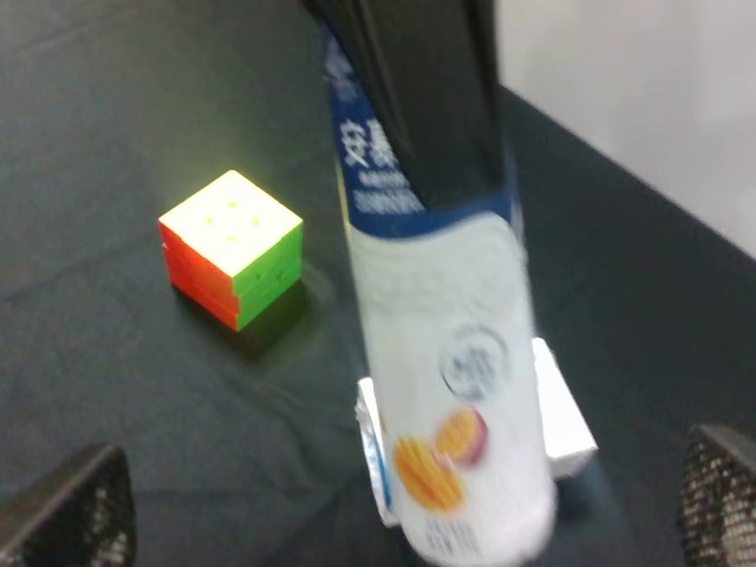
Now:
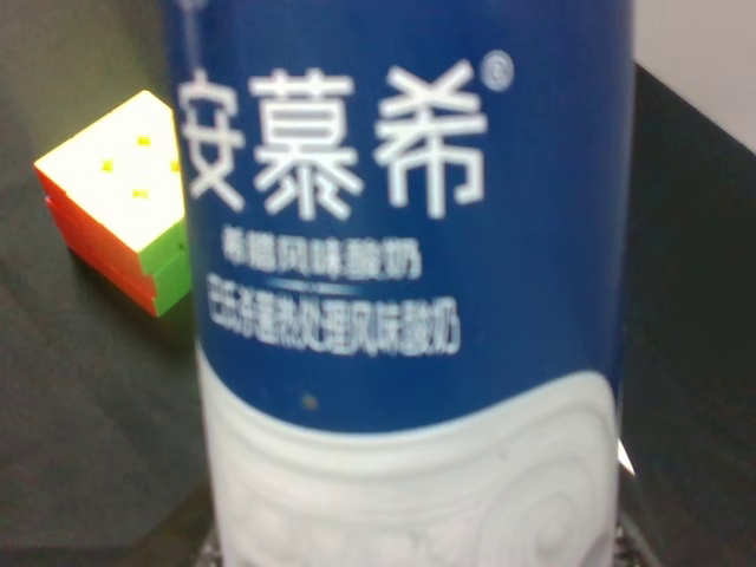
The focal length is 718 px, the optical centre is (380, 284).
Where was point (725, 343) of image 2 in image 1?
[673, 354]
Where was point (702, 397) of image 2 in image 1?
[654, 394]
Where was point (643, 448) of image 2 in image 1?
[606, 430]
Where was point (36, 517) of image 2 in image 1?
[156, 468]
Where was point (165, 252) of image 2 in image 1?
[248, 279]
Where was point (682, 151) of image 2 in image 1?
[638, 211]
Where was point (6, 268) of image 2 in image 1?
[128, 298]
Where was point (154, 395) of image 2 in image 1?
[236, 386]
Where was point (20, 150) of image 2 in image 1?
[134, 215]
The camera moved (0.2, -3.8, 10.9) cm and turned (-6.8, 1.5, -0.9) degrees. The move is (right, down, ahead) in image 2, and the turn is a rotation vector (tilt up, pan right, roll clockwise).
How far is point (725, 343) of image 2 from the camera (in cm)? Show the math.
Match in image 1: (673, 354)
Lens distortion: small
With the camera's turn undone = (673, 354) rotated by (6.8, -1.5, 0.9) degrees = (649, 273)
Shift in x = 649 - 725 = -76 px
Pixels from centre = 649 - 380 = 269 px
Depth = (focal length * move right - pixels from centre * move ahead) / shift = (718 * 0.2 - 269 * 10.9) / (-76) = (143.6 - 2932.1) / (-76) = -2788.5 / (-76) = 36.7 cm
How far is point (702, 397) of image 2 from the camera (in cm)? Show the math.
Match in image 1: (654, 394)
Lens distortion: small
With the camera's turn undone = (654, 394) rotated by (6.8, -1.5, 0.9) degrees = (629, 311)
Shift in y = 311 - 397 = -86 px
Pixels from centre = 311 - 284 = 27 px
Depth = (focal length * move down - pixels from centre * move ahead) / shift = (718 * (-3.8) - 27 * 10.9) / (-86) = (-2728.4 - 294.3) / (-86) = -3022.7 / (-86) = 35.1 cm
